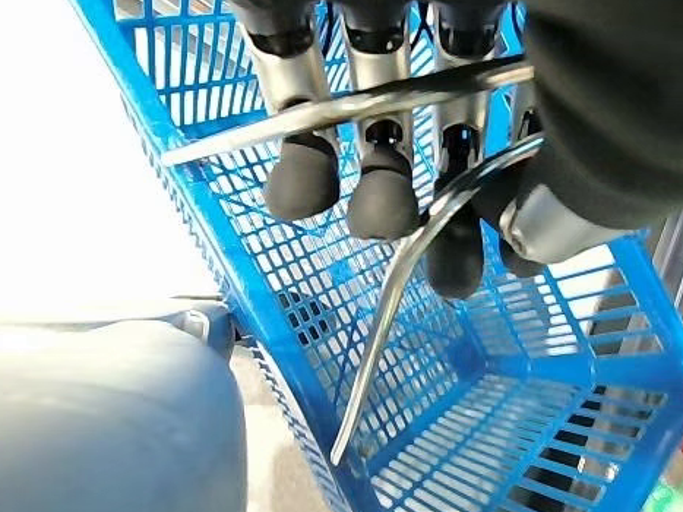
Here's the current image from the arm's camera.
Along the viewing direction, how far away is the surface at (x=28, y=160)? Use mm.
Close to 743 mm.

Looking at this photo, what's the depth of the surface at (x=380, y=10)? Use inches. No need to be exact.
4 in or so.

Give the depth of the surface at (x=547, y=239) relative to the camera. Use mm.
It's 97 mm away.

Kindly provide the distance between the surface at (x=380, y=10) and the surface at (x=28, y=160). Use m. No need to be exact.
approx 0.80 m

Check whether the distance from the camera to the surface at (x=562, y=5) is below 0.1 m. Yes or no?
yes

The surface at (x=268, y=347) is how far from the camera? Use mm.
190 mm from the camera.

